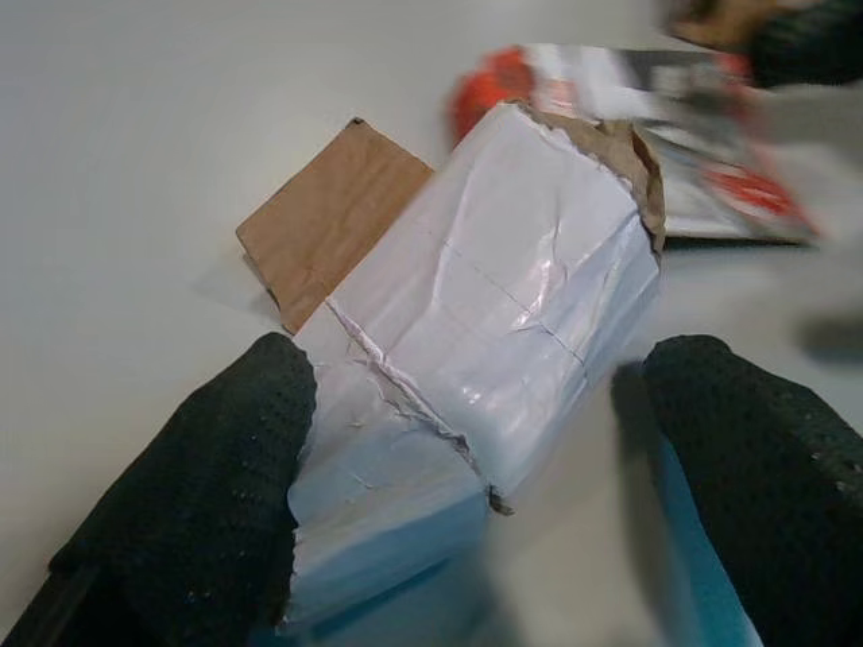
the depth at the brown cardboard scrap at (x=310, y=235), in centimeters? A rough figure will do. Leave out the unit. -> 12
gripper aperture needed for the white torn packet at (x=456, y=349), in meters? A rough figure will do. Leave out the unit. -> 0.05
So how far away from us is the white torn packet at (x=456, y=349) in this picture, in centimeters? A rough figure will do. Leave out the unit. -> 9
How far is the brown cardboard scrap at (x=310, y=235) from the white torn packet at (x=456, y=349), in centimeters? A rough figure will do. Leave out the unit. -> 5
